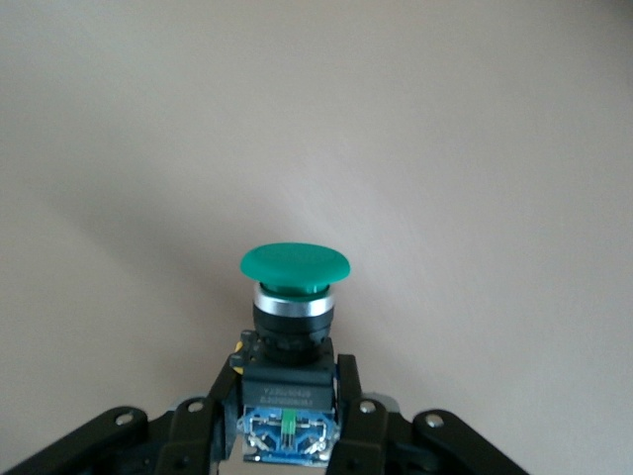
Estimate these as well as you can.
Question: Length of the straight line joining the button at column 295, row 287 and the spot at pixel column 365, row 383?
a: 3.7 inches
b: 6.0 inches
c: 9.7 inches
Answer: b: 6.0 inches

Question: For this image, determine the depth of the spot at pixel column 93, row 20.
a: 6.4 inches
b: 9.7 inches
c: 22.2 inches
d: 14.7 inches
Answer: b: 9.7 inches

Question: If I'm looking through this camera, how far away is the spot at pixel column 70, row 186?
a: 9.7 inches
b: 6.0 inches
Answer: a: 9.7 inches

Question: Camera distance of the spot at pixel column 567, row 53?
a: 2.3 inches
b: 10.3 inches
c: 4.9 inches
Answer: b: 10.3 inches

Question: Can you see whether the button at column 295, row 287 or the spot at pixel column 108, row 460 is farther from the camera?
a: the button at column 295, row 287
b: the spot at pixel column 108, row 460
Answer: a: the button at column 295, row 287

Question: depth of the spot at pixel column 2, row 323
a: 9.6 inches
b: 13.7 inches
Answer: a: 9.6 inches

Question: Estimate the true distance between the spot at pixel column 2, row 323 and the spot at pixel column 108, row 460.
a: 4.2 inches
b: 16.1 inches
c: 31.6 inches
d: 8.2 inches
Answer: d: 8.2 inches

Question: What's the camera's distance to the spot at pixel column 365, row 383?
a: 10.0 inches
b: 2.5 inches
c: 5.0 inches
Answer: a: 10.0 inches

